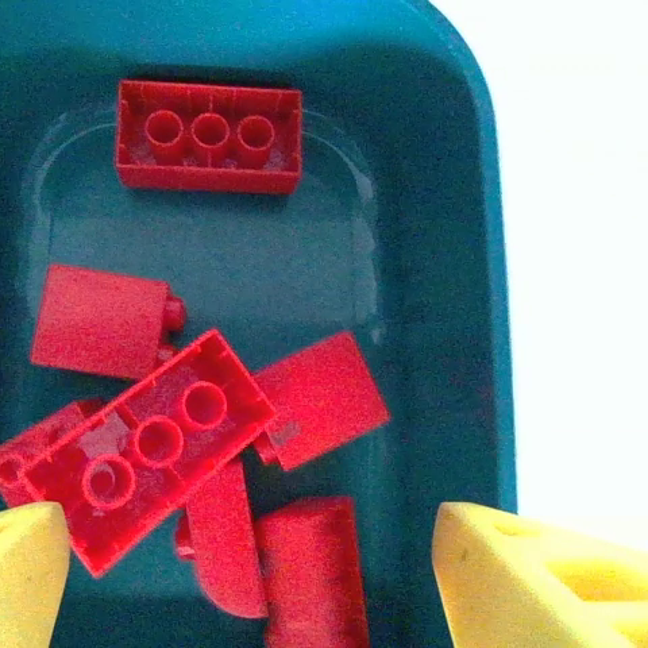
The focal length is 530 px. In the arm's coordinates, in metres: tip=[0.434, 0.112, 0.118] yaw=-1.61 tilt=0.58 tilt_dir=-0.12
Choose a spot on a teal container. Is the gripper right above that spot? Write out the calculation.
Teal container: pixel (451, 270)
Spot straight below the gripper: (237, 473)
Offset right in the image ~ 0.065 m
Offset up in the image ~ 0.062 m
Image right, in the arm's axes = (cos(yaw), sin(yaw)) = (cos(-1.61), sin(-1.61)) = (-0.039, -0.999)
Image up, in the arm's axes = (-sin(yaw), cos(yaw)) = (0.999, -0.039)
Move = offset right * image right + offset up * image up = 0.065 * (-0.039, -0.999) + 0.062 * (0.999, -0.039) = (0.059, -0.067) m
New position = tip + move = (0.434, 0.112) + (0.059, -0.067) = (0.493, 0.045) m
Length of the move = sqrt(0.059**2 + (-0.067)**2) = 0.089 m
Lined up (within 0.02 m)? 0.089 >= 0.02, so no
